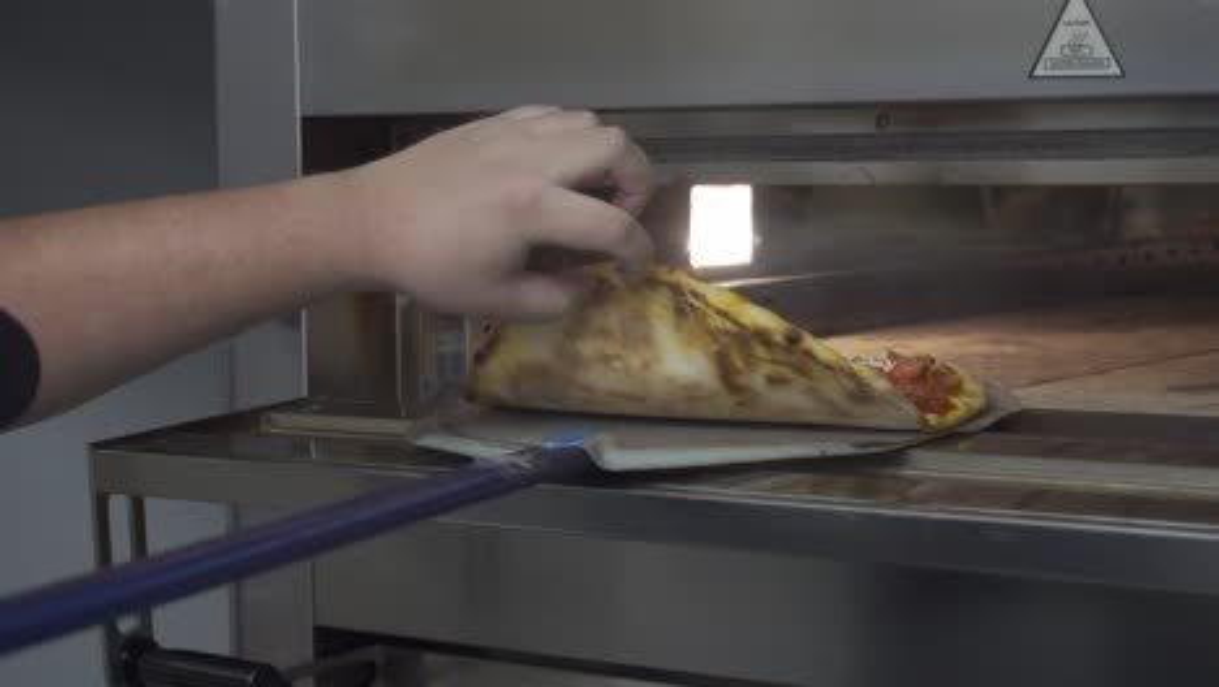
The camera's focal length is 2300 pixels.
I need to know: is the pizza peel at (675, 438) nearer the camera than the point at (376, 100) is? yes
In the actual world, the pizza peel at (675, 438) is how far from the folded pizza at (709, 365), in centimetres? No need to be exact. 7 centimetres
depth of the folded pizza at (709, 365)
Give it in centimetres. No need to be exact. 126 centimetres
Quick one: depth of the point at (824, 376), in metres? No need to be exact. 1.25 metres
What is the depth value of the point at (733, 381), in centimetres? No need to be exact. 126 centimetres
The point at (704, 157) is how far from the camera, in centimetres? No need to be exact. 148 centimetres
